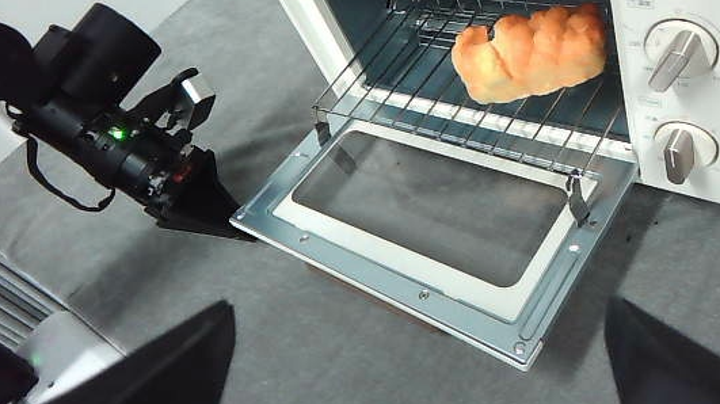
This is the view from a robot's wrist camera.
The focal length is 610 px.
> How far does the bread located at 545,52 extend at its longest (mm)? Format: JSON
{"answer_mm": 104}
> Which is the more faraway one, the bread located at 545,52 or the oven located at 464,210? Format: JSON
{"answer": "oven"}
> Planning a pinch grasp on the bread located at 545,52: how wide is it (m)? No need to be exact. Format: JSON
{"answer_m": 0.05}
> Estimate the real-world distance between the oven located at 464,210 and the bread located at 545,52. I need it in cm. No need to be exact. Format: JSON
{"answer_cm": 15}
